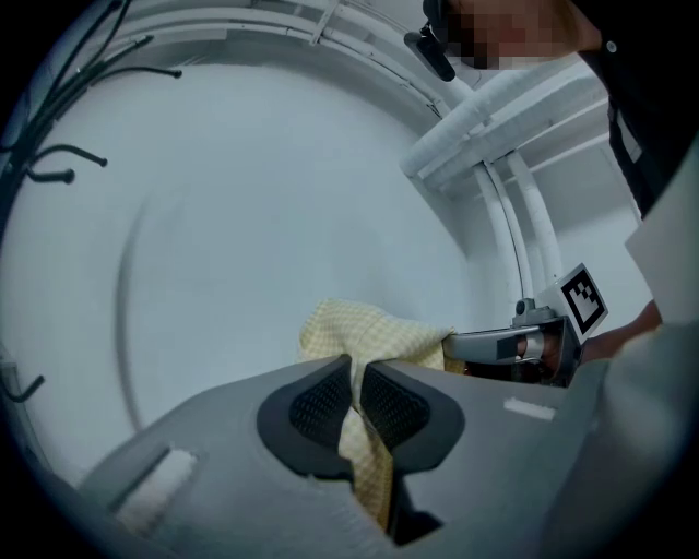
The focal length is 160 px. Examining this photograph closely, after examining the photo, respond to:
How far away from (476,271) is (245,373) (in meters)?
1.257

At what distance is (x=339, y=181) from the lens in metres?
0.634

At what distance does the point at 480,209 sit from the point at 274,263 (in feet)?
4.052

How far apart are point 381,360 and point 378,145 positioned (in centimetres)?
108.2

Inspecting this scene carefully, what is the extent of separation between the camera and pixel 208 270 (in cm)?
37.8

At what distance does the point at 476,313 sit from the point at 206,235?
1.357 m

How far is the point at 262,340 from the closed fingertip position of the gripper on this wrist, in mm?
415

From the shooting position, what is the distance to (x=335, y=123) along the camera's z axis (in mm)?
709

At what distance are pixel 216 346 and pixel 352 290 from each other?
444mm

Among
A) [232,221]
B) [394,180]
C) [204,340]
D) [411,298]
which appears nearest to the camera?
[204,340]

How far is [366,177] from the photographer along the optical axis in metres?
0.708

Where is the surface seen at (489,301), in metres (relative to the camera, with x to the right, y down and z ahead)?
(0.829, 0.164, 0.815)

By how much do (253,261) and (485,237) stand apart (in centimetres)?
122.6

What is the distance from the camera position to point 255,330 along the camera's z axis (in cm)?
40.7

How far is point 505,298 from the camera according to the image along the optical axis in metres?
0.736

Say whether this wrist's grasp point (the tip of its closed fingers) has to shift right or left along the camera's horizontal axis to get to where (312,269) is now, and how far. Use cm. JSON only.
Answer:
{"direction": "left", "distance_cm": 13.1}

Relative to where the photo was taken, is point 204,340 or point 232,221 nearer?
point 204,340

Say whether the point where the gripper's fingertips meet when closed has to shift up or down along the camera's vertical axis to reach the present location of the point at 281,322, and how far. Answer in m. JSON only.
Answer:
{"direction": "down", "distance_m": 0.085}

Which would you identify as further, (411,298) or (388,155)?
(388,155)

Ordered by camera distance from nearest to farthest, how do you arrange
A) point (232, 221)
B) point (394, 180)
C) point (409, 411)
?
point (409, 411) → point (232, 221) → point (394, 180)

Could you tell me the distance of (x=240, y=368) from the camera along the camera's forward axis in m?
0.366

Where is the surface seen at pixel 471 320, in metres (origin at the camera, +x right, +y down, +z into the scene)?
(0.739, 0.284, 0.871)

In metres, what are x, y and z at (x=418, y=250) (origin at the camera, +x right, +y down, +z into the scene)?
(0.324, -0.116, 0.758)

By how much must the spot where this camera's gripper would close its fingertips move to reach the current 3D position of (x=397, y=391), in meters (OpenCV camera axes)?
(0.015, 0.006, -0.038)

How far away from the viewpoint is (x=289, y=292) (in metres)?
0.472

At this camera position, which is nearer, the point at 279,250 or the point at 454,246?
the point at 279,250

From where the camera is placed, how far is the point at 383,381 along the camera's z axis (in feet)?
0.272
